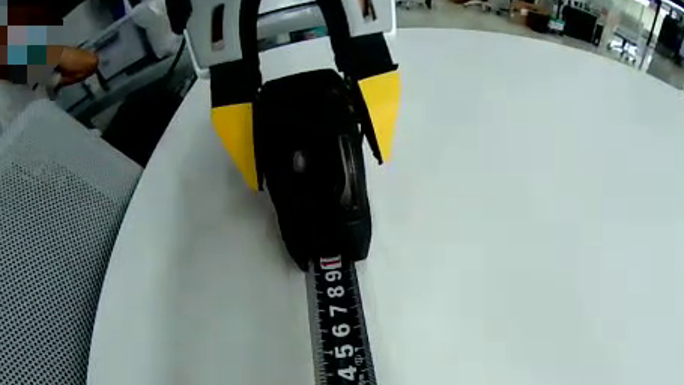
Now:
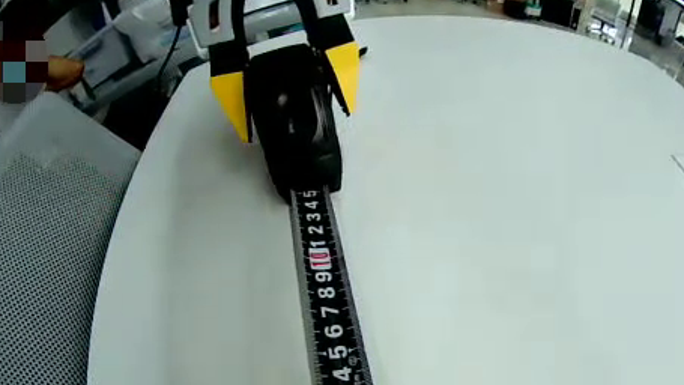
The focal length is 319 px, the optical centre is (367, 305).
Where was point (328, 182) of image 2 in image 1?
[354, 251]
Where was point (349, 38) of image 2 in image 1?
[388, 65]
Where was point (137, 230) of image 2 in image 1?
[133, 272]
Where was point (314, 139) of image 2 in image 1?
[341, 200]
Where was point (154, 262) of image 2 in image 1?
[151, 318]
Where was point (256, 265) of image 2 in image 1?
[266, 346]
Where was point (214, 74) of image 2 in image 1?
[215, 104]
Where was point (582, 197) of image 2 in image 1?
[627, 275]
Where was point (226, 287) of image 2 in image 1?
[232, 369]
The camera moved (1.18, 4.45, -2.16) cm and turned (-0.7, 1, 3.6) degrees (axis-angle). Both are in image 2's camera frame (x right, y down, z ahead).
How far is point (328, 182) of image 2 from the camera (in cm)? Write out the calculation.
Same point in image 1: (354, 251)
Lens distortion: too large to triangulate
Estimated depth ~ 17.7 cm
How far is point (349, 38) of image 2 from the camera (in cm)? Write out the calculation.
Same point in image 1: (388, 65)
Lens distortion: too large to triangulate
Estimated depth ~ 14.1 cm
